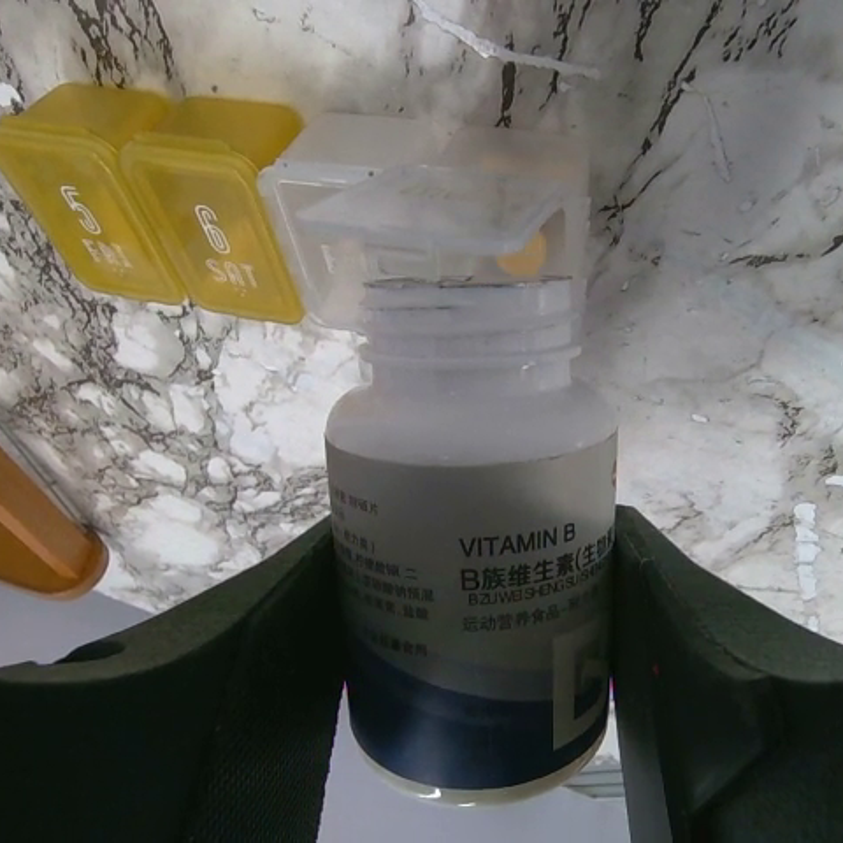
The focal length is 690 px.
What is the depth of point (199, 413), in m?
0.246
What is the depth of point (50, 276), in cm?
20.2
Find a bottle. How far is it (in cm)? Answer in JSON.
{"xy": [473, 455], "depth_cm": 9.9}
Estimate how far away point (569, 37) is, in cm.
11.1
